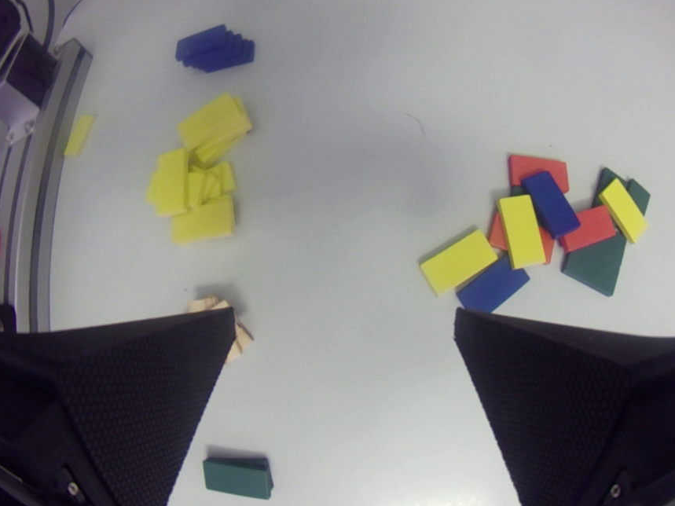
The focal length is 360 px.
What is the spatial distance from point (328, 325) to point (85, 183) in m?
0.237

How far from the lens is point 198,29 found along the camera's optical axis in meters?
0.268

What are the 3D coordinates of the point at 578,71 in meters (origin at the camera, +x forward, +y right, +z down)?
(0.215, 0.195, -0.144)

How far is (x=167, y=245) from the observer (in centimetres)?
22.6

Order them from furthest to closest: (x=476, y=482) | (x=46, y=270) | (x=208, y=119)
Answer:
(x=46, y=270), (x=208, y=119), (x=476, y=482)

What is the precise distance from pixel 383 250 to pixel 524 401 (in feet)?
0.477

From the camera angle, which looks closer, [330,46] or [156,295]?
[156,295]

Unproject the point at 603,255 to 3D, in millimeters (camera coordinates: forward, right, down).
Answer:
(183, 168, 5)

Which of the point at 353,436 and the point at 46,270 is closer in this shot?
the point at 353,436

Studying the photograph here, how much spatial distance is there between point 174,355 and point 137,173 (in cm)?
21.9

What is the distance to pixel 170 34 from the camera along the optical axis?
0.895ft

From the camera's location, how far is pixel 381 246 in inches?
8.20

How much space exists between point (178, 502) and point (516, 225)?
0.288 metres

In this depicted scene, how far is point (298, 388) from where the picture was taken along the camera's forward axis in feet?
0.650

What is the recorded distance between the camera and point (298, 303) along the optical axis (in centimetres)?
20.8

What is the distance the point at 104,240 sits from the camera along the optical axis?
0.234m

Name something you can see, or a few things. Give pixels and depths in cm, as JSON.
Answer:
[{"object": "loose yellow brick", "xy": [457, 261], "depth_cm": 19.6}]

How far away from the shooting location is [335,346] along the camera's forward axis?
20.1 cm
